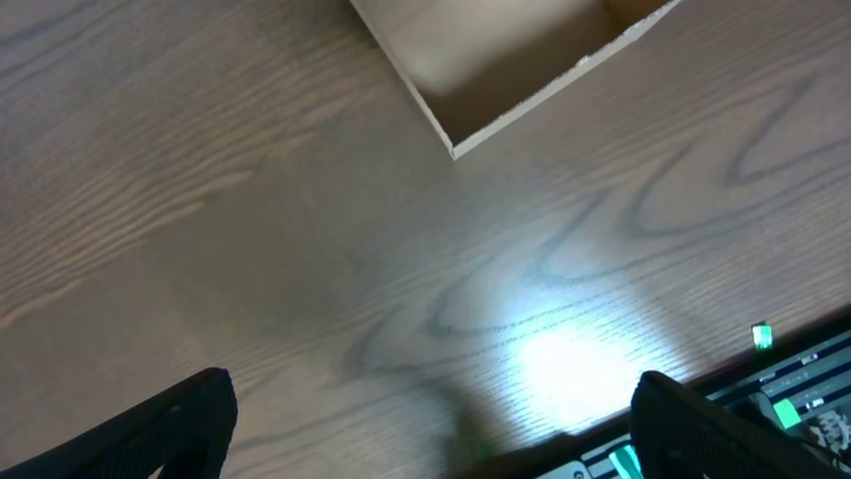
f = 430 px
Query: Across and up/down, how far is the box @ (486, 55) from where the TCP is pointing (millimetres)?
Result: Right: 51 millimetres, then up: 51 millimetres
Query: If I'm looking through this camera, how far away is the box (millimetres)?
Result: Around 388 millimetres
